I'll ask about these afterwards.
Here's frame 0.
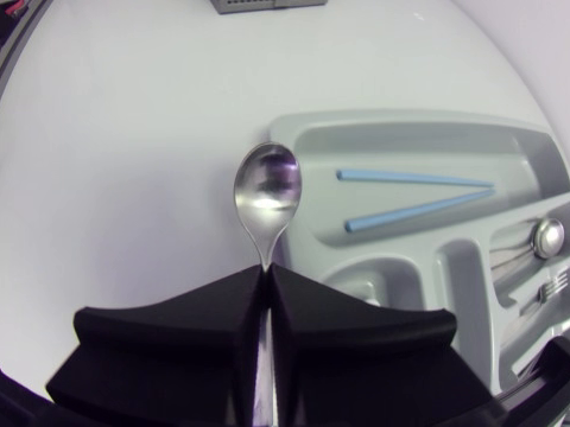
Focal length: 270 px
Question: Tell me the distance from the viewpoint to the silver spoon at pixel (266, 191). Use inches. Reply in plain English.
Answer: Seen from the camera, the silver spoon at pixel (266, 191) lies at a depth of 4.1 inches.

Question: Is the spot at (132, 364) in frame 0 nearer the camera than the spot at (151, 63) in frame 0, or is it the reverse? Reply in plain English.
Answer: Measured from the camera, the closer of the spot at (132, 364) in frame 0 and the spot at (151, 63) in frame 0 is the spot at (132, 364) in frame 0.

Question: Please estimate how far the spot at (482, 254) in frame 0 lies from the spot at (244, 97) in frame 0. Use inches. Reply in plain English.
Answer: The segment joining the spot at (482, 254) in frame 0 and the spot at (244, 97) in frame 0 has a length of 8.1 inches.

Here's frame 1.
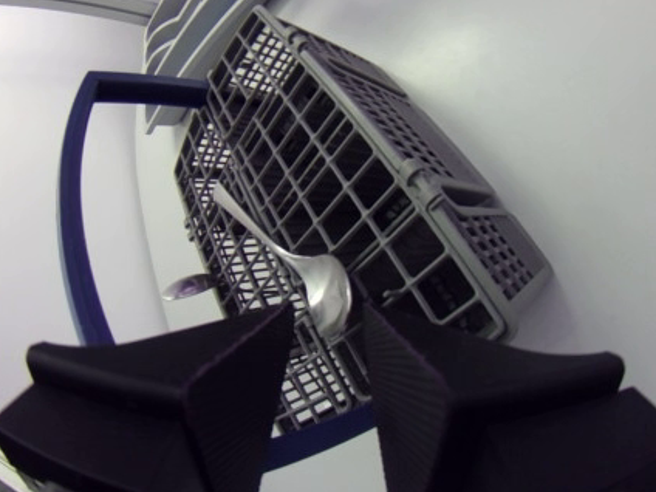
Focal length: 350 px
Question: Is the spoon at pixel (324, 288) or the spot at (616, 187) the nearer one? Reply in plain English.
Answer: Of the spoon at pixel (324, 288) and the spot at (616, 187), the camera is closer to the spoon at pixel (324, 288).

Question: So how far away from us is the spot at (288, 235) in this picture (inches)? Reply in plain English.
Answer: Relative to the camera, the spot at (288, 235) sits at a depth of 6.3 inches.

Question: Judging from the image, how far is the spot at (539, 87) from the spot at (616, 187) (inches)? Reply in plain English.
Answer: In the real scene, the spot at (539, 87) and the spot at (616, 187) are separated by 3.1 inches, point to point.

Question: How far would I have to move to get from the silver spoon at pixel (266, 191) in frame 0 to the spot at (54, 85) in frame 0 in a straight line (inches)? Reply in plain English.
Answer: The silver spoon at pixel (266, 191) in frame 0 and the spot at (54, 85) in frame 0 sit about 10.4 inches from each other.

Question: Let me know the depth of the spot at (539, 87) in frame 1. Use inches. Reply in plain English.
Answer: The spot at (539, 87) in frame 1 is at a depth of 6.9 inches.

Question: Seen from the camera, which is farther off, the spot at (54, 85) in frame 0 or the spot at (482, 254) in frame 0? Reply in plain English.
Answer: For the spot at (54, 85) in frame 0 versus the spot at (482, 254) in frame 0, the deeper object is the spot at (54, 85) in frame 0.

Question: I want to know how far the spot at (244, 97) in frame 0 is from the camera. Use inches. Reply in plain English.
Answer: The depth of the spot at (244, 97) in frame 0 is 7.7 inches.

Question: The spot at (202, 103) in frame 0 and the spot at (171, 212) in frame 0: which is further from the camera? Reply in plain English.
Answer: Of the spot at (202, 103) in frame 0 and the spot at (171, 212) in frame 0, the more distant from the viewpoint is the spot at (202, 103) in frame 0.

